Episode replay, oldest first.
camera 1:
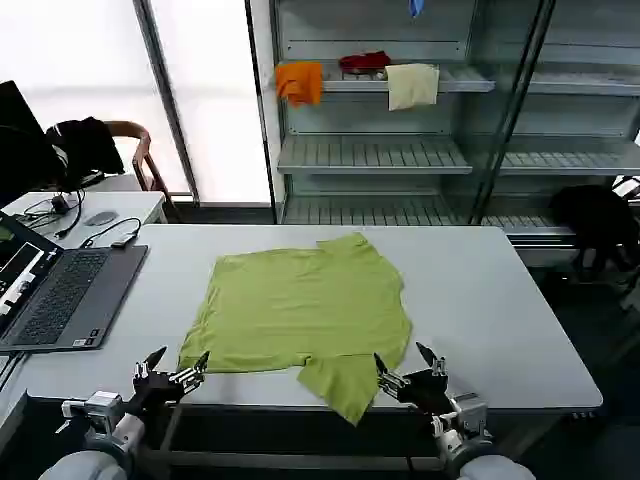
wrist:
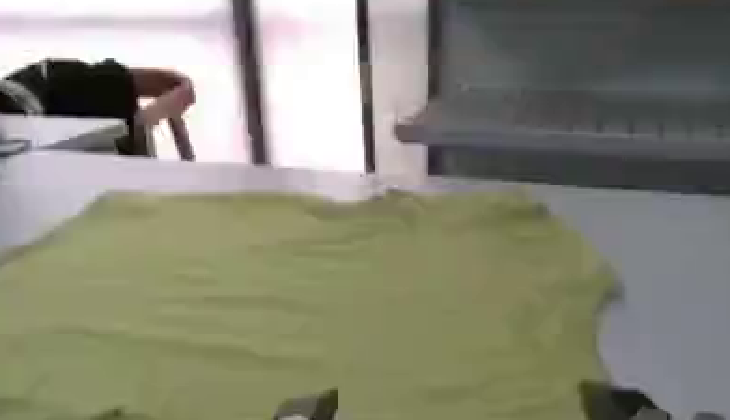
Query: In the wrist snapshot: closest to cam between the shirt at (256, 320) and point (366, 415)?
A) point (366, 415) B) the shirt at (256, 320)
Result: A)
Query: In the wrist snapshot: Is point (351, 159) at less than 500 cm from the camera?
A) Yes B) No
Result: A)
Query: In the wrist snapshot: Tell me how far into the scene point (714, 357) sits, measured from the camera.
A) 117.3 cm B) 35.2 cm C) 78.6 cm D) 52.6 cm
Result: B)
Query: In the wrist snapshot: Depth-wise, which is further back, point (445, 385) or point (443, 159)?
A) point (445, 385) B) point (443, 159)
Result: B)
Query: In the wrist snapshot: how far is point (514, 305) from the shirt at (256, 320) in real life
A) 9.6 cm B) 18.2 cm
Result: B)
